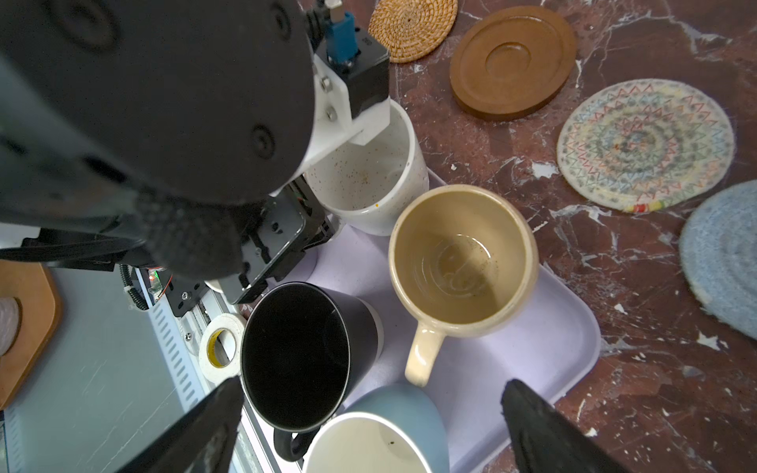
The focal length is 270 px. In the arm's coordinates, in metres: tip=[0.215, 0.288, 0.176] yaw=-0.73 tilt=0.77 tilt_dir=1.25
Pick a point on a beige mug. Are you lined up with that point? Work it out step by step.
Beige mug: at (462, 261)
Going straight down, the gripper lands at: (418, 352)
Offset right in the image ≈ 0.029 m
Offset up in the image ≈ 0.064 m
Image right, in the arm's axes = (cos(yaw), sin(yaw)) = (cos(-0.73), sin(-0.73)) = (0.745, -0.667)
Image up, in the arm's axes = (-sin(yaw), cos(yaw)) = (0.667, 0.745)
Move = offset right * image right + offset up * image up = 0.029 * (0.745, -0.667) + 0.064 * (0.667, 0.745) = (0.064, 0.028) m
Target = tip + move = (0.215, 0.288) + (0.064, 0.028) = (0.279, 0.316) m
Distance to move = sqrt(0.064^2 + 0.028^2) = 0.070 m
Lined up (within 0.02 m)? 0.070 >= 0.02, so no
